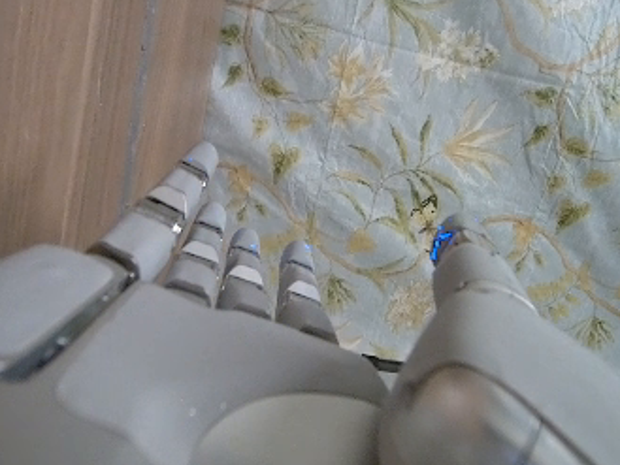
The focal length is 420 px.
is the spot at pixel x=19, y=145 behind the spot at pixel x=436, y=14 depth-wise
Reply YES or NO.
Answer: NO
Distance, the spot at pixel x=436, y=14 to the spot at pixel x=375, y=132?
Answer: 16.0 cm
The spot at pixel x=494, y=102 is how far from the camera?
Answer: 59.3 cm
distance from camera to the spot at pixel x=566, y=49?
Answer: 57.0 cm
Out of the spot at pixel x=176, y=160 and the spot at pixel x=276, y=221, which one is the farther away?
Answer: The spot at pixel x=276, y=221
What's the depth to the spot at pixel x=375, y=132?
Answer: 59.7 cm
